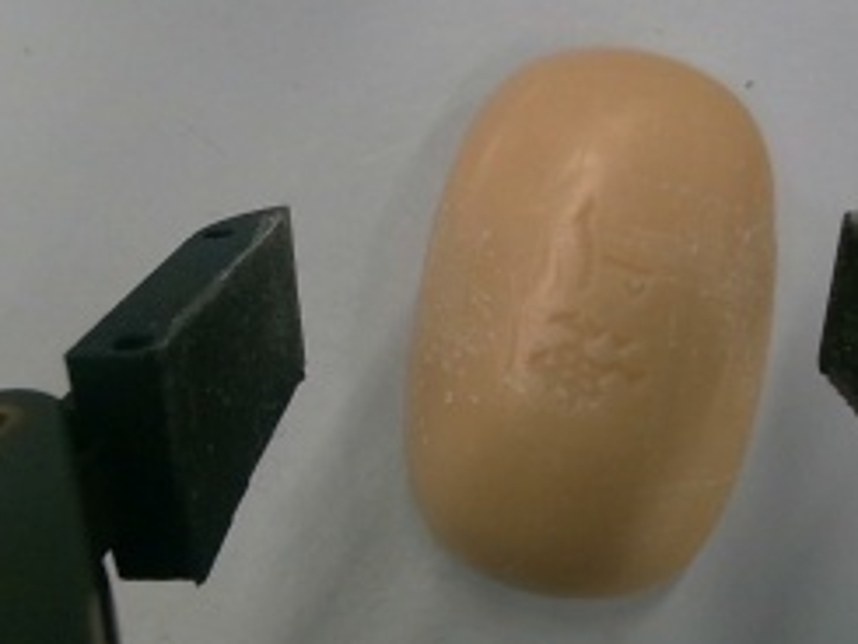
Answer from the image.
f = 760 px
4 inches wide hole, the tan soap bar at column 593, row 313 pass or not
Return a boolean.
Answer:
True
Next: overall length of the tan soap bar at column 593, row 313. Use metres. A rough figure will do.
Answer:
About 0.09 metres
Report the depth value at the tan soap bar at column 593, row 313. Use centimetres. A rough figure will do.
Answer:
About 12 centimetres
